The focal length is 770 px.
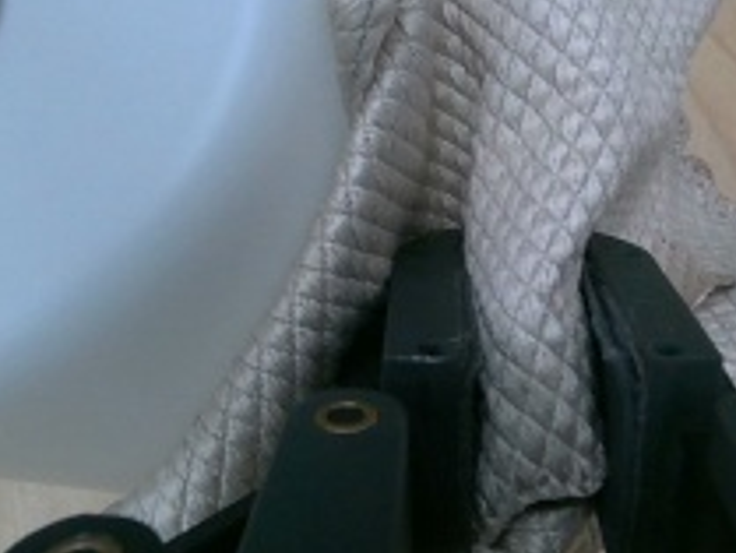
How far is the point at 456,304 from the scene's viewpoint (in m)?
0.081

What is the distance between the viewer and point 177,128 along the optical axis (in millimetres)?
71

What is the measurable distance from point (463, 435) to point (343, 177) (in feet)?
0.103

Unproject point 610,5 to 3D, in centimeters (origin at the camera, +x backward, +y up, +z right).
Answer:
(-8.7, 3.2, 2.9)

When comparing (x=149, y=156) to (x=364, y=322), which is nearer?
(x=149, y=156)

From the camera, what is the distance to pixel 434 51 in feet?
0.292

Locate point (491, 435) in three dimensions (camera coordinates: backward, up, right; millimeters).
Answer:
(-80, -17, 13)

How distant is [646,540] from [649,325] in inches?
0.85

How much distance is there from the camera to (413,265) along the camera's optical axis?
0.291 feet

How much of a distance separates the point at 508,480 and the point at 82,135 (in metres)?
0.053

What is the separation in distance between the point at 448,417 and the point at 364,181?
29 mm

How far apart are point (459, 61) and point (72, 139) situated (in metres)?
0.043

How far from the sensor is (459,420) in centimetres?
7.4

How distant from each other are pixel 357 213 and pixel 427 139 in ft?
0.042

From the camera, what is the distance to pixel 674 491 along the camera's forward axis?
0.073 metres

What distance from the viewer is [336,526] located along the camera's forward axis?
0.057 metres

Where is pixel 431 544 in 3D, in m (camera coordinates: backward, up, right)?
(-0.077, -0.027, 0.007)

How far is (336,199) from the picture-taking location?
0.086 metres

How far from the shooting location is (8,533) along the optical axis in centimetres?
19.2
